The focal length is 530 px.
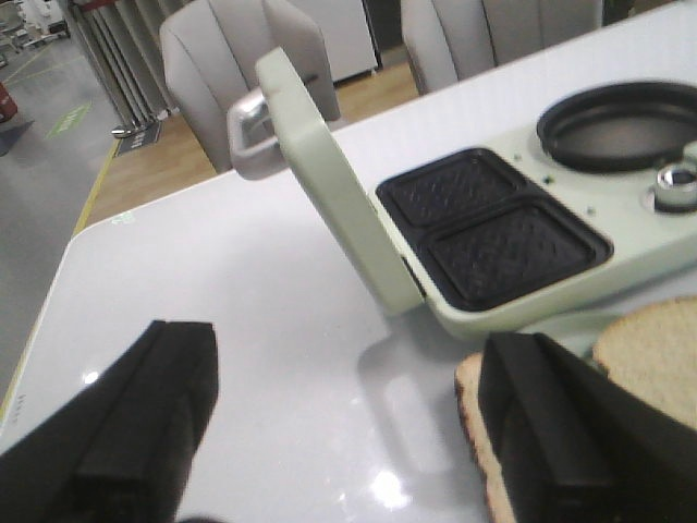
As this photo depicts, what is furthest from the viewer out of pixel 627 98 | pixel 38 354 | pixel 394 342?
pixel 38 354

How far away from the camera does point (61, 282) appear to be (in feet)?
2.500

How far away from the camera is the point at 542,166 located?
526mm

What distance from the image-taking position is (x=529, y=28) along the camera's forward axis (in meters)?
1.333

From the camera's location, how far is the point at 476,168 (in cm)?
56.5

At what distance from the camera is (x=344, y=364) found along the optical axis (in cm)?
48.0

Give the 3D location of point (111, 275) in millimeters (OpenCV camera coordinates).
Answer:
(-328, 52, 741)

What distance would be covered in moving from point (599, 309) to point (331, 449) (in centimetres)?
24.4

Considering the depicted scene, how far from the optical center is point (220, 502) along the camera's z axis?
409 millimetres

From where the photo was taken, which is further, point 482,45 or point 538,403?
point 482,45

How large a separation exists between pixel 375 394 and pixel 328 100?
1.384 m

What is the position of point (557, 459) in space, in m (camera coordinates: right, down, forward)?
(0.029, 0.031, 0.076)

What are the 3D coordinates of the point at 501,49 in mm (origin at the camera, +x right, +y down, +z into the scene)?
(388, -478, 1370)

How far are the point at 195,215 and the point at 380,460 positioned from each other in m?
0.527

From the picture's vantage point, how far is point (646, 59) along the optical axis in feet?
2.564

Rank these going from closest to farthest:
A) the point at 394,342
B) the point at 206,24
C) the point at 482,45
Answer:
the point at 394,342
the point at 482,45
the point at 206,24

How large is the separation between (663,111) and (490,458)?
41.5 centimetres

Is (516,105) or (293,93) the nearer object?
(293,93)

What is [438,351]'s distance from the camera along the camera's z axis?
45.5cm

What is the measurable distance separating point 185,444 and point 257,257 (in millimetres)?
588

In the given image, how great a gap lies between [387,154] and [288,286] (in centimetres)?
27.7

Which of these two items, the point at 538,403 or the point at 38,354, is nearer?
the point at 538,403

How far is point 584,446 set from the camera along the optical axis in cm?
7.8
